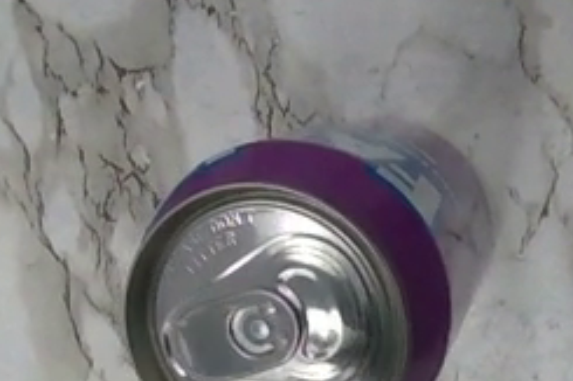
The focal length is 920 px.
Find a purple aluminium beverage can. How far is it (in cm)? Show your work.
Position in the image: (309, 267)
Endpoints: (154, 217), (448, 346)
Size in pixels = √((448 − 154)² + (346 − 217)²) = 321 px
Physical size ≈ 5.9 cm
Depth = focal length × physical size ÷ size in pixels = 920 × 5.9 ÷ 321 = 16.9 cm
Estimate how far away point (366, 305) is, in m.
0.163
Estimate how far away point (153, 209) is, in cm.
29.2
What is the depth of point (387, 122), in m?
0.267
